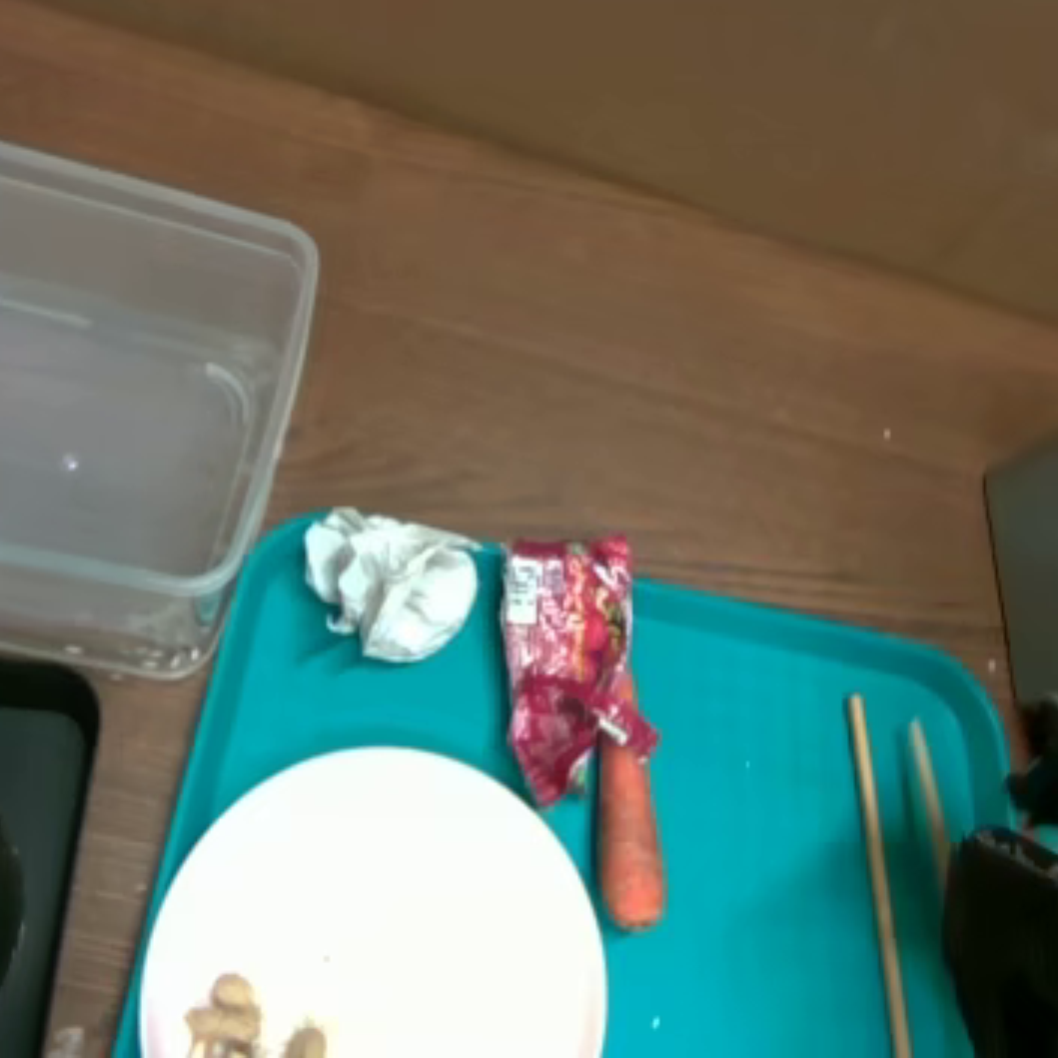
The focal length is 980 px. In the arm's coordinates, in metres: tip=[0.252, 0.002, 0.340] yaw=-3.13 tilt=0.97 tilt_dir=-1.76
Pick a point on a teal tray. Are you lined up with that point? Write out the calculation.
Teal tray: at (753, 978)
Going straight down, the gripper lands at: (249, 989)
Offset right in the image ≈ 0.226 m
Offset up in the image ≈ 0.007 m
Image right, in the arm's axes = (cos(yaw), sin(yaw)) = (cos(-3.13), sin(-3.13)) = (-1.000, -0.012)
Image up, in the arm's axes = (-sin(yaw), cos(yaw)) = (0.012, -1.000)
Move = offset right × image right + offset up × image up = 0.226 × (-1.000, -0.012) + 0.007 × (0.012, -1.000) = (-0.226, -0.010) m
Goal = tip + move = (0.252, 0.002) + (-0.226, -0.010) = (0.026, -0.008) m
Distance to move = √((-0.226)² + (-0.010)²) = 0.226 m
Lined up (within 0.02 m)? 0.226 ≥ 0.02, so no
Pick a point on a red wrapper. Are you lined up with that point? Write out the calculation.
Red wrapper: at (564, 576)
Going straight down, the gripper lands at: (249, 989)
Offset right in the image ≈ 0.128 m
Offset up in the image ≈ 0.184 m
Image right, in the arm's axes = (cos(yaw), sin(yaw)) = (cos(-3.13), sin(-3.13)) = (-1.000, -0.012)
Image up, in the arm's axes = (-sin(yaw), cos(yaw)) = (0.012, -1.000)
Move = offset right × image right + offset up × image up = 0.128 × (-1.000, -0.012) + 0.184 × (0.012, -1.000) = (-0.126, -0.186) m
Goal = tip + move = (0.252, 0.002) + (-0.126, -0.186) = (0.126, -0.184) m
Distance to move = √((-0.126)² + (-0.186)²) = 0.225 m
Lined up (within 0.02 m)? 0.225 ≥ 0.02, so no
